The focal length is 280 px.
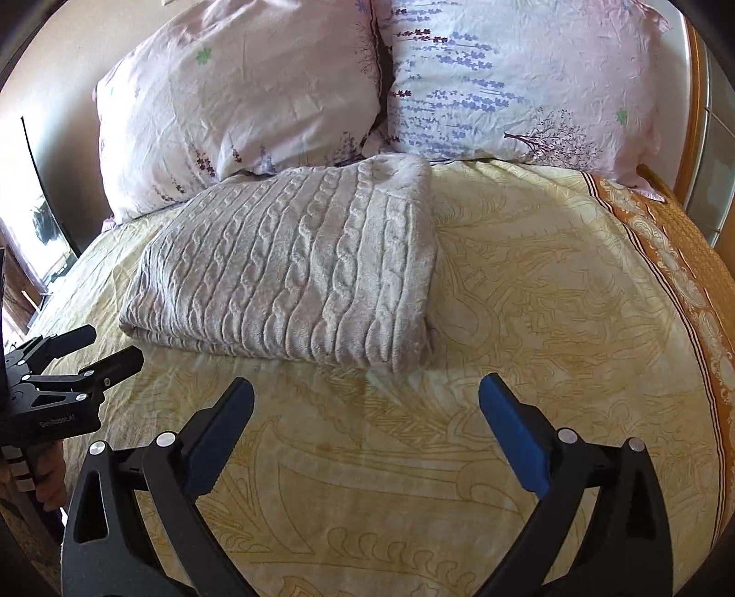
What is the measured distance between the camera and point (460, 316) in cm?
16.3

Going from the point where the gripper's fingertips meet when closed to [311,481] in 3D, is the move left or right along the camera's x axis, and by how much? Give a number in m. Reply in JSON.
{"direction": "left", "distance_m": 0.026}

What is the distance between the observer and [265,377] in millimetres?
147

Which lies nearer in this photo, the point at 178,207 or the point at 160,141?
the point at 160,141

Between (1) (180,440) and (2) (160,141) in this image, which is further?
(2) (160,141)

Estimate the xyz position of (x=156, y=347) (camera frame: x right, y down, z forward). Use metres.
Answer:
(-0.159, 0.038, 0.168)

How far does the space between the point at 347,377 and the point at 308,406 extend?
0.083 ft

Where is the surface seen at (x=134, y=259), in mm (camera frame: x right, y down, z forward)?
(-308, -51, 278)

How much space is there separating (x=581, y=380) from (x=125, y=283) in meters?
0.42

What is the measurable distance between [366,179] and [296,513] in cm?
21.7

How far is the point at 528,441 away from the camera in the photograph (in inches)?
2.61

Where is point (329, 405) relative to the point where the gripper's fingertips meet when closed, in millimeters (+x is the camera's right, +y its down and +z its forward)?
(-20, 17, 3)

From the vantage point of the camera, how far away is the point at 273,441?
120 mm

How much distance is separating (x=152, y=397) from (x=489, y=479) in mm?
197

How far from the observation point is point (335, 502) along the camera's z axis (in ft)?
0.32

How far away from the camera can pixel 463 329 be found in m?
0.16

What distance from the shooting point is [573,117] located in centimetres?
21.5

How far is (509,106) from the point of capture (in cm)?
24.1

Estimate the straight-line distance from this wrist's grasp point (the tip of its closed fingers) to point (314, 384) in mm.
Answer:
33

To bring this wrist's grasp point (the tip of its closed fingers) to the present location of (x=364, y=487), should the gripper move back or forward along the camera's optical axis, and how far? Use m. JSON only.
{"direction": "back", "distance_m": 0.028}

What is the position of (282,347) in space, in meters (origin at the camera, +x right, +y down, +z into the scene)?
(-0.039, 0.023, 0.125)

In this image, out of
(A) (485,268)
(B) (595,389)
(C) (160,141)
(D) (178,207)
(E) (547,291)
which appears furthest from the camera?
(D) (178,207)

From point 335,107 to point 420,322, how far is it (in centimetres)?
30.0

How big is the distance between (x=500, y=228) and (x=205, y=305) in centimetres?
23.2

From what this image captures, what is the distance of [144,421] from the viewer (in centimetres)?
12.3

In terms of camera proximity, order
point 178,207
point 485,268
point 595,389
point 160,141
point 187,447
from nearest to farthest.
1. point 187,447
2. point 595,389
3. point 485,268
4. point 160,141
5. point 178,207

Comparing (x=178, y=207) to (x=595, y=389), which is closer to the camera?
(x=595, y=389)
